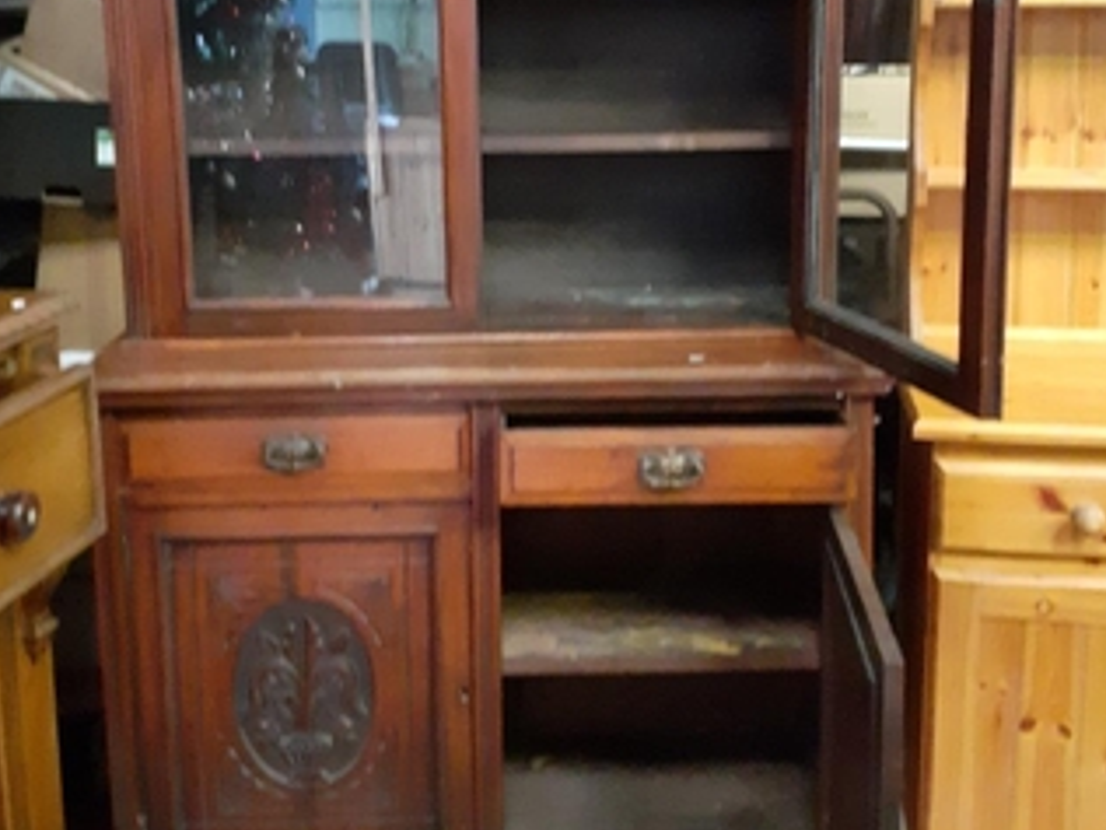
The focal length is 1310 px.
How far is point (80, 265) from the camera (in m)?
1.900
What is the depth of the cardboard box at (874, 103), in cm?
180.1
